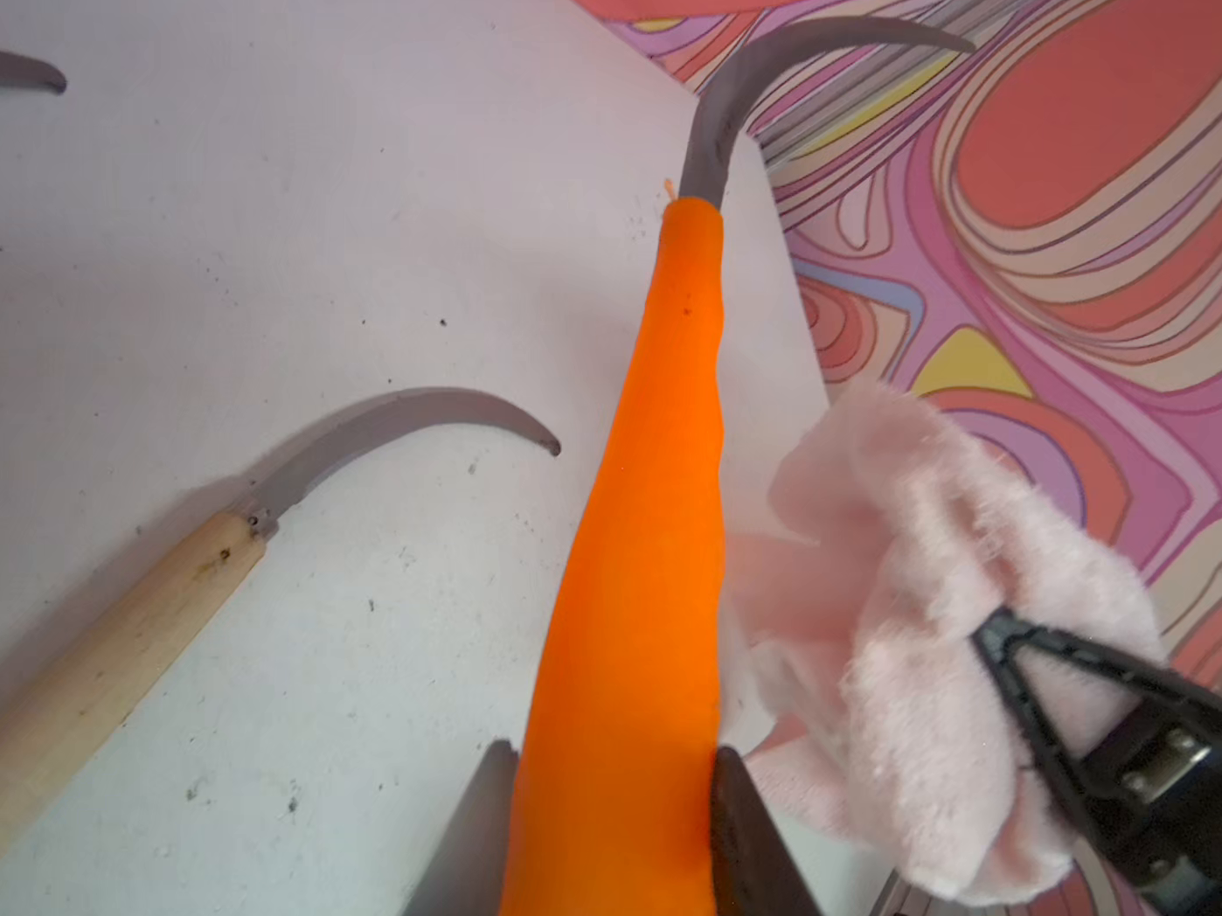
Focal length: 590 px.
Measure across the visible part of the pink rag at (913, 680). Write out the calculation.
Physical size ≈ 16.5 cm
Opposite edges: (829, 832), (1026, 479)
Apparent size = √((1026 − 829)² + (832 − 479)²) = 404 px
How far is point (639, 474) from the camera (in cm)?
10.1
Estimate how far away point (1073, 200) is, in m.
0.56
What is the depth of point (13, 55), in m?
0.19
